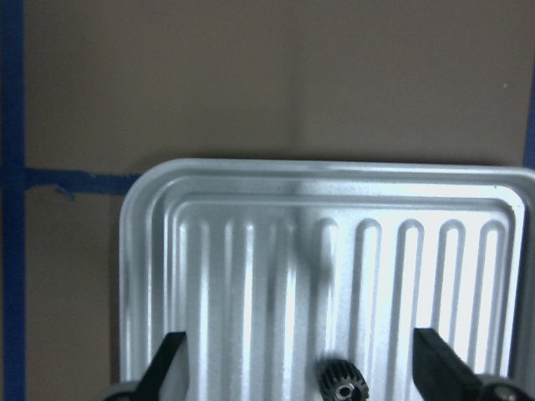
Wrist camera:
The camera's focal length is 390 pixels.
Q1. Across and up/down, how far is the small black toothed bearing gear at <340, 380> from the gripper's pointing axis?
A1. 21 millimetres right, 27 millimetres down

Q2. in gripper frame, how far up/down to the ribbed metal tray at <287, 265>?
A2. 24 millimetres up

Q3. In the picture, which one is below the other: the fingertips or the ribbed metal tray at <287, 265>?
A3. the fingertips

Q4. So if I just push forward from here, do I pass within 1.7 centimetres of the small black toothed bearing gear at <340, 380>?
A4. nope

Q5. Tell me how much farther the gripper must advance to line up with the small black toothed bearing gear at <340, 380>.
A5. 15 millimetres

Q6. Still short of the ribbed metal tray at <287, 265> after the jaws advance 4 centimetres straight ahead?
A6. nope

